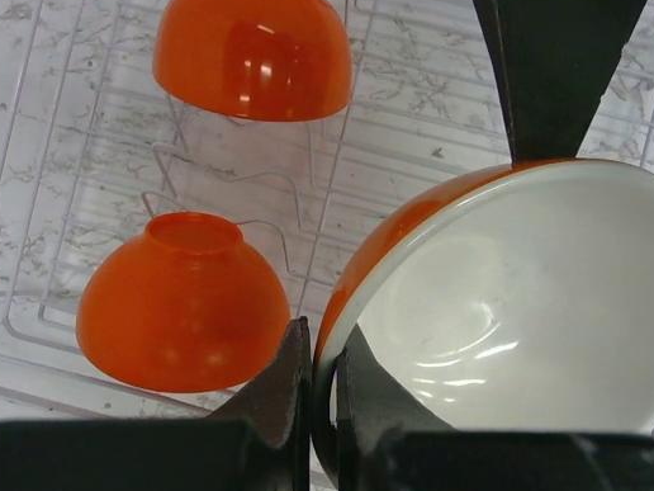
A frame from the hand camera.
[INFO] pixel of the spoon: Not in view
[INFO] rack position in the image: (48, 151)
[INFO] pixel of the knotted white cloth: Not in the image
